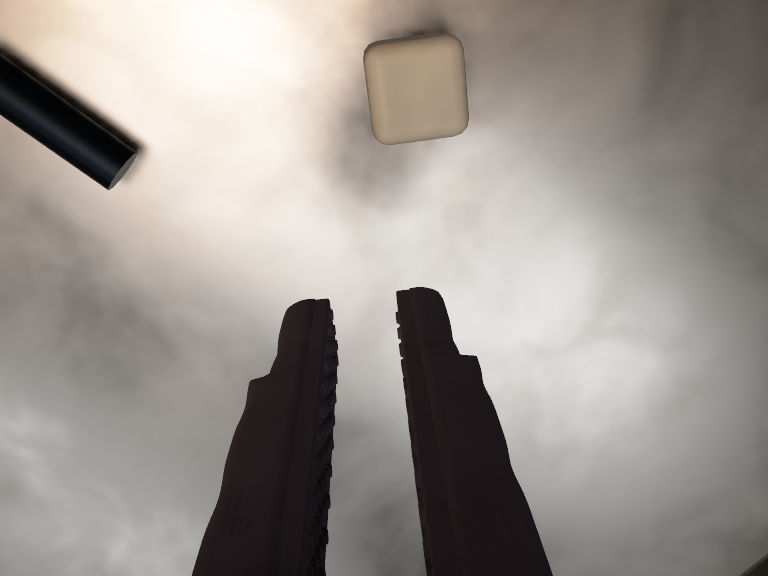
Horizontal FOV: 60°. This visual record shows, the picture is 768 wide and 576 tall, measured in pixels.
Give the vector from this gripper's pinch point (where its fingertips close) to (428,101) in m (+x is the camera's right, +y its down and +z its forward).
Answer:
(0.018, -0.064, 0.030)

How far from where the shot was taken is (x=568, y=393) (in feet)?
0.894

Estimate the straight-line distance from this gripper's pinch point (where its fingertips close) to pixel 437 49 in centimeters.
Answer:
8.4

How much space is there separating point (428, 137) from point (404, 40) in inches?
1.14

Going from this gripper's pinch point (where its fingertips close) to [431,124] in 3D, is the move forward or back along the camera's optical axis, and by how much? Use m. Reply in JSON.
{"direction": "forward", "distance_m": 0.032}

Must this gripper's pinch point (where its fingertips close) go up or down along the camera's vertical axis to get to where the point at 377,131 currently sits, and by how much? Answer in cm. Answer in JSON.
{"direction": "up", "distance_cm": 5.7}

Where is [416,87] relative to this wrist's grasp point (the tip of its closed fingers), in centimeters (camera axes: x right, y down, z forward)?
(1.4, -6.8, 2.8)

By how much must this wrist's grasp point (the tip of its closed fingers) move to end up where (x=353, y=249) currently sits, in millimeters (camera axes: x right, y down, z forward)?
(-7, -23, 78)

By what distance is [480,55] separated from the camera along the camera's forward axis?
0.727ft

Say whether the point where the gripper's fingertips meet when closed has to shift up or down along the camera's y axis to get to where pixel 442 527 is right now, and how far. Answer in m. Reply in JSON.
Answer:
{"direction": "down", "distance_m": 0.023}

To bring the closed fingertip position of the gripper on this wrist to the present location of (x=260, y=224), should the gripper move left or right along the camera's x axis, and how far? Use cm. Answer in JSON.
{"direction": "left", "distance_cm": 4.0}

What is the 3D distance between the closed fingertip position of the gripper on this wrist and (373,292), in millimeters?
85

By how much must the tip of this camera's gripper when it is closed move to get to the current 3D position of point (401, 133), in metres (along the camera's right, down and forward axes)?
(0.010, -0.056, 0.033)

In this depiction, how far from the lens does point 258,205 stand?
238mm

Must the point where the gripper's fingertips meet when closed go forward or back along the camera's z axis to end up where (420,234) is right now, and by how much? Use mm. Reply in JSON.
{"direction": "forward", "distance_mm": 77}

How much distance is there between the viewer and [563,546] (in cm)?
30.3

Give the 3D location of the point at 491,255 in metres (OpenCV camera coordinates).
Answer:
(0.040, -0.012, 0.249)

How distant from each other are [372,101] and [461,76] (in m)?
0.027

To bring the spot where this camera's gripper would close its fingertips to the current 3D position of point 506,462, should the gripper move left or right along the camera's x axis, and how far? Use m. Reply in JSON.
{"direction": "right", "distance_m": 0.023}

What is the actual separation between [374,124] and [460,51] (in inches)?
1.29
